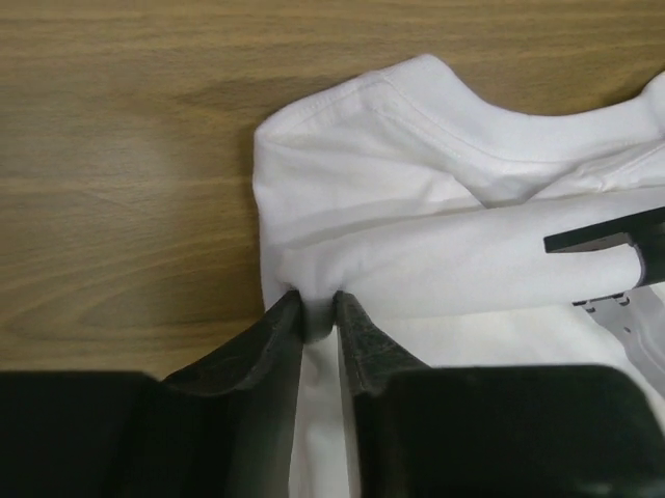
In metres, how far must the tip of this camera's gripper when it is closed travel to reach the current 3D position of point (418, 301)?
0.036

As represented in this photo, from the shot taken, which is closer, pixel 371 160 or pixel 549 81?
pixel 371 160

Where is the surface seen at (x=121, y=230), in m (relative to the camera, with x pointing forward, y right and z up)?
(0.145, -0.077, 0.009)

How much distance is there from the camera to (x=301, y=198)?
147mm

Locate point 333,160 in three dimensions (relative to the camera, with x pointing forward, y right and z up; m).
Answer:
(0.148, -0.001, 0.034)

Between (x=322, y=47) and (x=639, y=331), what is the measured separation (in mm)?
193

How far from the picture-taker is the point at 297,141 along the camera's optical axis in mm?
146

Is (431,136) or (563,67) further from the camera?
(563,67)

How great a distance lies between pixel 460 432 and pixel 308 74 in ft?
0.477

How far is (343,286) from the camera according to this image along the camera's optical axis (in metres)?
0.142

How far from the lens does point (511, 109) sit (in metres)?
0.176

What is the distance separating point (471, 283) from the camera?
152mm

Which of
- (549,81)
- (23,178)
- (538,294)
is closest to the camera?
(23,178)

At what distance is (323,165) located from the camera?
147 mm

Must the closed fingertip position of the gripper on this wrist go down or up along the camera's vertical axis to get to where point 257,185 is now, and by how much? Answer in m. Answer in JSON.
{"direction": "up", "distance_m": 0.041}

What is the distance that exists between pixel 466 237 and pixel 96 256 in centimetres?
13.5

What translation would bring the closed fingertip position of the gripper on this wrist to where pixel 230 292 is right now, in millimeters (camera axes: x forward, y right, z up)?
(12, -36, 1)

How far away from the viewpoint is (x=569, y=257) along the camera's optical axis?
15.6 cm

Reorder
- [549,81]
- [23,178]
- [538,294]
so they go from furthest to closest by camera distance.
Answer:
[549,81]
[538,294]
[23,178]

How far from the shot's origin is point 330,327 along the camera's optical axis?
14.5cm

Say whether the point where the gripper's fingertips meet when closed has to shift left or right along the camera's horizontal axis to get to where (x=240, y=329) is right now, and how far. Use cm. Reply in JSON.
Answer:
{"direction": "left", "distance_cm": 3.3}

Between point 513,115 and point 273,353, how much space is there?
0.148 m

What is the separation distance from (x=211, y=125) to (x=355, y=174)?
55mm

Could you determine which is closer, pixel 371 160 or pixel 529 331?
pixel 371 160

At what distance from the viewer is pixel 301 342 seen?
139 mm

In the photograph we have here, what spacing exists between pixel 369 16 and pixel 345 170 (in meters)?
0.059

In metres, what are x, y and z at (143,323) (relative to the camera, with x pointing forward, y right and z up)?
(0.155, -0.073, -0.026)
